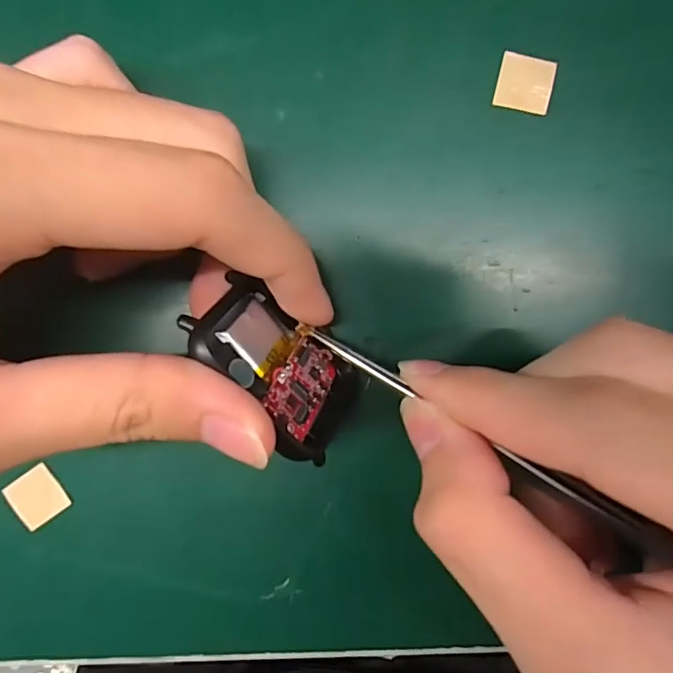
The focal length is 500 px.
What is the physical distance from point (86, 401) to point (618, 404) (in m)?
0.102

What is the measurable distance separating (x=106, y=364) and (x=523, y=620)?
9.8 centimetres

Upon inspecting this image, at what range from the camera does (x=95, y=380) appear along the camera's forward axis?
0.102m

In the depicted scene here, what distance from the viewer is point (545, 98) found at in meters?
0.142

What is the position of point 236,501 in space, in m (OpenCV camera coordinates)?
(-0.030, 0.049, 0.147)

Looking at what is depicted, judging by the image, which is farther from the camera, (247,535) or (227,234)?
(247,535)

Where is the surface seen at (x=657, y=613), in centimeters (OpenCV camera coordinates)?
(6.0, 5.1, 9.3)

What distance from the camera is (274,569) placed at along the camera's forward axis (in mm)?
149

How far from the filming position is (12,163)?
3.10 inches

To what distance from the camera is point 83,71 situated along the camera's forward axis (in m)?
0.124

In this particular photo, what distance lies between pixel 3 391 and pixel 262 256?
0.057 meters

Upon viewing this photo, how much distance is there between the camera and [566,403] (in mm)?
94

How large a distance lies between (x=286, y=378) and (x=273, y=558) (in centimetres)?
5.9

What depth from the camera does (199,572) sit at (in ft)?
0.480

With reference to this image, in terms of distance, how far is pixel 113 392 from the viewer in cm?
10.2

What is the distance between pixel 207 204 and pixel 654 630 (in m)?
0.115

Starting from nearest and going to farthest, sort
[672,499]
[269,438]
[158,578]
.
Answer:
[672,499]
[269,438]
[158,578]

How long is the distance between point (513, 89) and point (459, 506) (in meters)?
0.115

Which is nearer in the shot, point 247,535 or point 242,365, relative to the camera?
point 242,365

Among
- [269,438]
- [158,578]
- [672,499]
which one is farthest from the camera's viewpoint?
[158,578]

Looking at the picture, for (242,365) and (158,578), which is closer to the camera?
(242,365)

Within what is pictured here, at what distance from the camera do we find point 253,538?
14.7 cm

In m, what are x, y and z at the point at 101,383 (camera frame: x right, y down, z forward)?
(-0.048, 0.010, 0.102)
